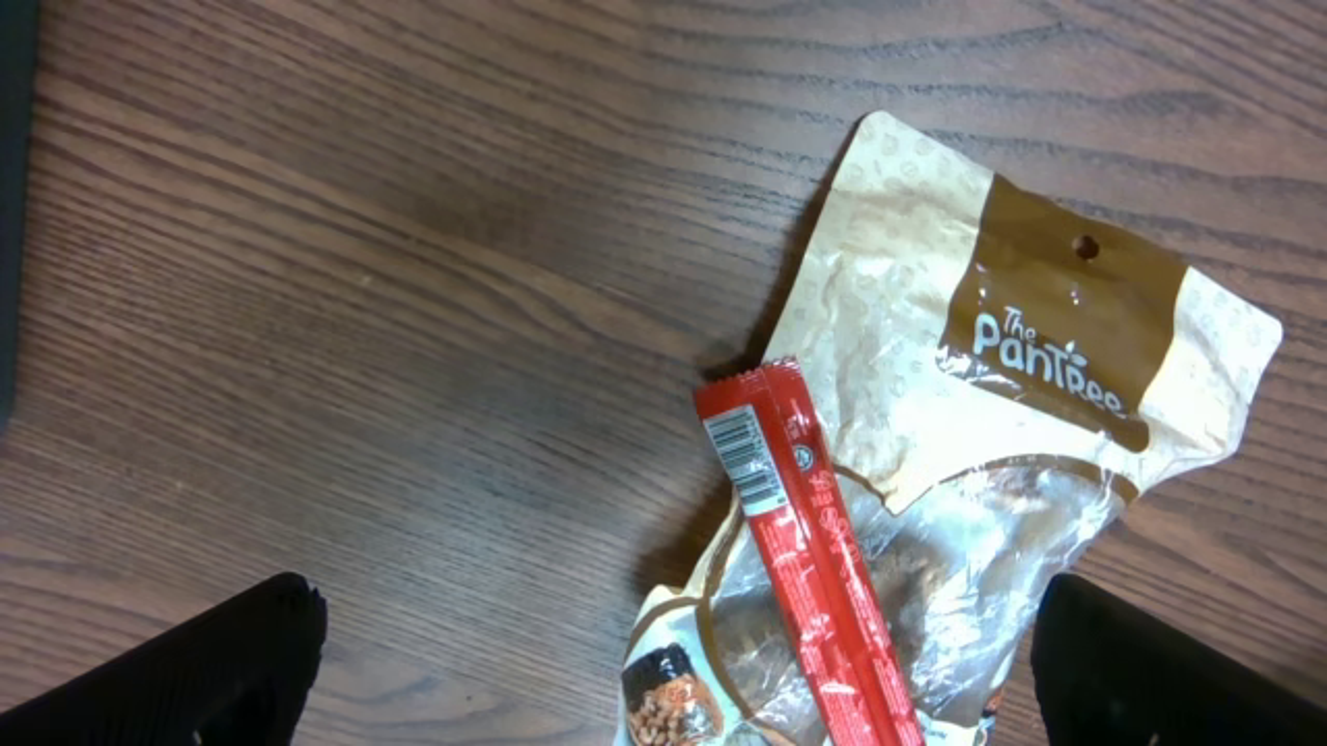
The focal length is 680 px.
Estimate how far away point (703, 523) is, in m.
0.234
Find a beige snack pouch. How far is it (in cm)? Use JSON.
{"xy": [1033, 361], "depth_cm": 19.1}
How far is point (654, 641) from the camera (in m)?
0.216
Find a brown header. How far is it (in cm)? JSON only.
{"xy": [1062, 307], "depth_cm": 19.3}
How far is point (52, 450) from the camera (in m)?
0.226
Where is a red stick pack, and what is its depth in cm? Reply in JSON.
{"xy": [757, 413], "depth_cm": 20.2}
